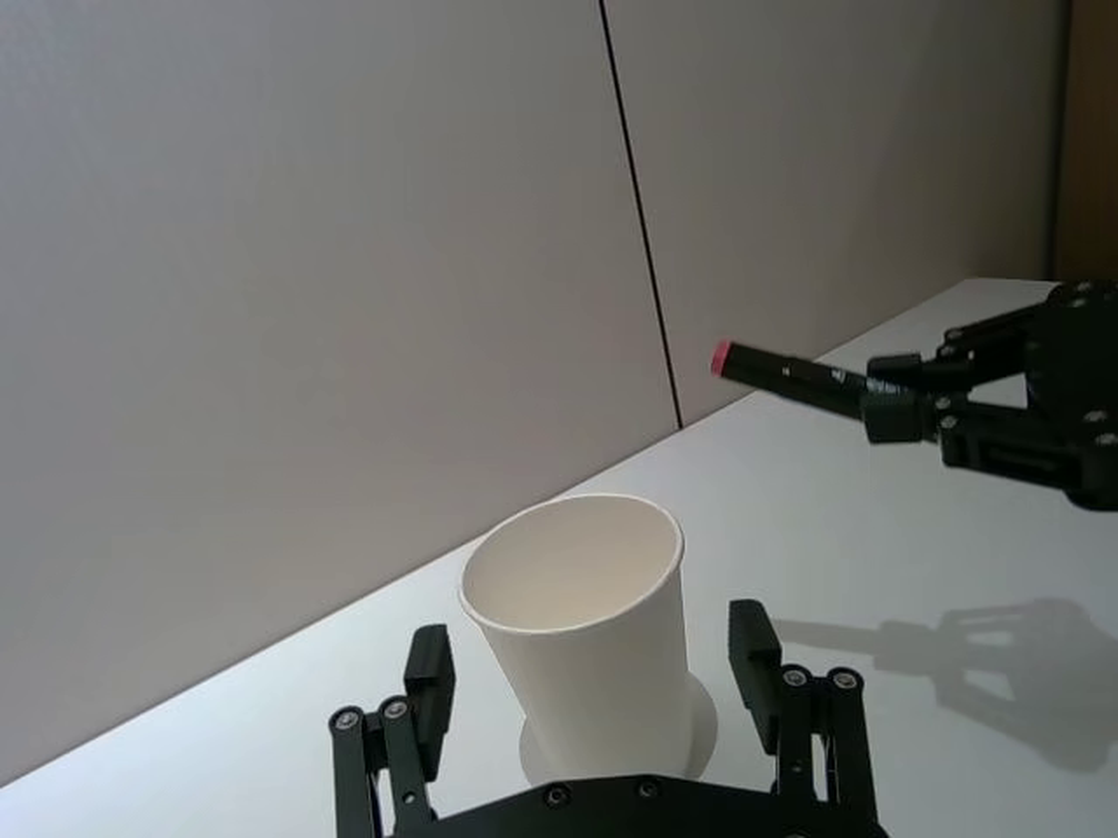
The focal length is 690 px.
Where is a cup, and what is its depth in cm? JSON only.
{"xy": [577, 594], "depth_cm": 30.4}
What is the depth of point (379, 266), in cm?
42.7
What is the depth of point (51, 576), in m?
0.359
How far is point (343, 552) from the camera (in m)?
0.448
